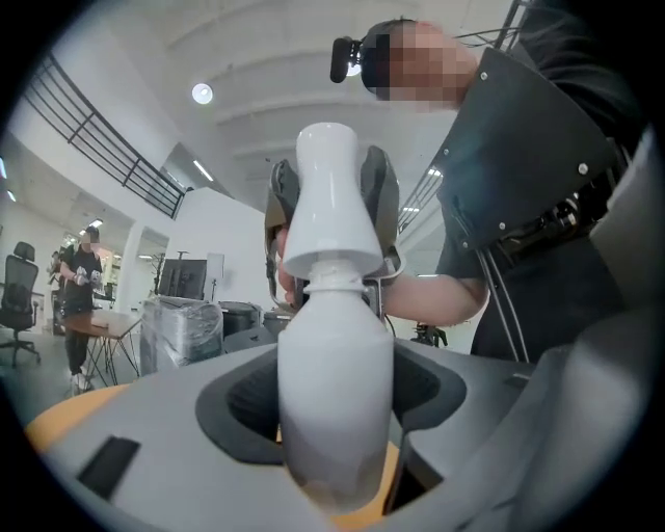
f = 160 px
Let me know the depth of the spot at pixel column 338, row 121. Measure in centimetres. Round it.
Maybe 477 cm.
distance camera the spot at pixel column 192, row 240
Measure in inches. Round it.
About 147 in.
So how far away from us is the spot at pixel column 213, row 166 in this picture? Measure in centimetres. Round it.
The depth is 524 cm.
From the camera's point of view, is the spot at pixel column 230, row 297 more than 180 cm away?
Yep.
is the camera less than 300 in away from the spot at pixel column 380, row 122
Yep.
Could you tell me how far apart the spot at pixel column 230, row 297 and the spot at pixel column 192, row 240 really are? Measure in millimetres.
I get 2290 mm.
